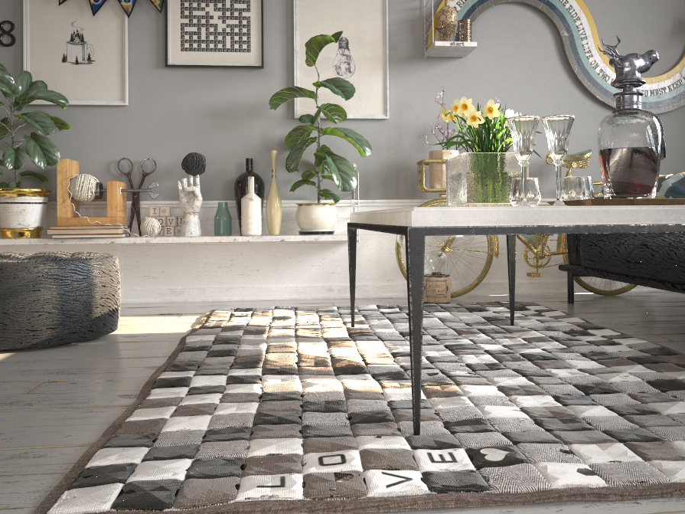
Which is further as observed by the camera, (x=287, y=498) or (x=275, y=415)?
(x=275, y=415)

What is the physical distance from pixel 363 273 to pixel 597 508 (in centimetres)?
305

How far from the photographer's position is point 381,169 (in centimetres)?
414

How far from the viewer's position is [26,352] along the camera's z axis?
2.56 metres

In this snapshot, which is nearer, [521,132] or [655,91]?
[521,132]

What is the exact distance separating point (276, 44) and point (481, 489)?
11.1ft

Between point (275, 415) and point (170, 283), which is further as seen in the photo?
point (170, 283)

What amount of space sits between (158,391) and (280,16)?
2.83 m

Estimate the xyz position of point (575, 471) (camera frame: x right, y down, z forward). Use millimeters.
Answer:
(421, 387, 1243)

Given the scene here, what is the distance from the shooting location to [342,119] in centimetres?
404

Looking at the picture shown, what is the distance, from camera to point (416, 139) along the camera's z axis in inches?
163

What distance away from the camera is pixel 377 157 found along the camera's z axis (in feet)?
13.6

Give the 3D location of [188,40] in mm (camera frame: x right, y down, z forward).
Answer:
(-917, -1286, 3983)

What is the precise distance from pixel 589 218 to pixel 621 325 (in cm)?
170

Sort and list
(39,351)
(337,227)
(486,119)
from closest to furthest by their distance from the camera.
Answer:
(486,119) → (39,351) → (337,227)

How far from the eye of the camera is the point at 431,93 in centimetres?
414

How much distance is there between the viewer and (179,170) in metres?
4.04

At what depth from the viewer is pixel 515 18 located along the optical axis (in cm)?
415

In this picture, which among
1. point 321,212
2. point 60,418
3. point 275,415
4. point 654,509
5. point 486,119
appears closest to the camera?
point 654,509

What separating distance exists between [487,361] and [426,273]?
1.54 metres

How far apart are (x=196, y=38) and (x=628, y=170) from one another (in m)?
3.06

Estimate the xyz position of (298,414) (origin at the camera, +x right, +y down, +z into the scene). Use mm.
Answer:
(-103, 369, 1634)

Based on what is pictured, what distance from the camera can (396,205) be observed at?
4147mm
